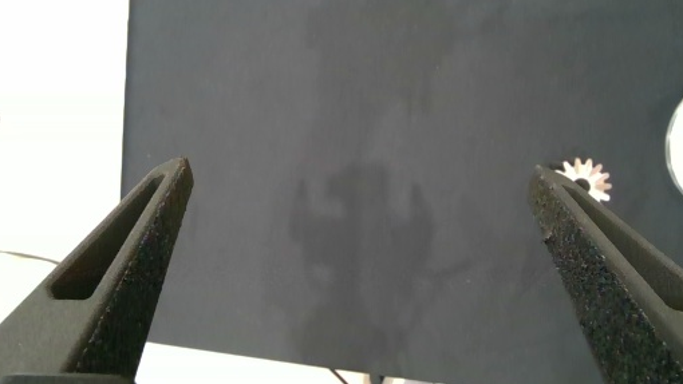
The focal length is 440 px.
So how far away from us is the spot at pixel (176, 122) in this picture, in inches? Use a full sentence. The range from the camera to the spot at pixel (176, 122) is 16.8 inches.
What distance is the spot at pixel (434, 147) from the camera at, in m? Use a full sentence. Along the camera's viewing axis, the spot at pixel (434, 147) is 0.416 metres out.
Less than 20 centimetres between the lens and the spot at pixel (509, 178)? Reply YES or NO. NO
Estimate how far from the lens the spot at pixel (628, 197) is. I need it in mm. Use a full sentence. From the viewpoint of this photo, the spot at pixel (628, 197) is 410 millimetres away.
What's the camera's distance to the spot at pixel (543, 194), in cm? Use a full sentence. The z-distance from the camera to the spot at pixel (543, 194) is 12.0 centimetres.
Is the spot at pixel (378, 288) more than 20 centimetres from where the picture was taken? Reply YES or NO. YES
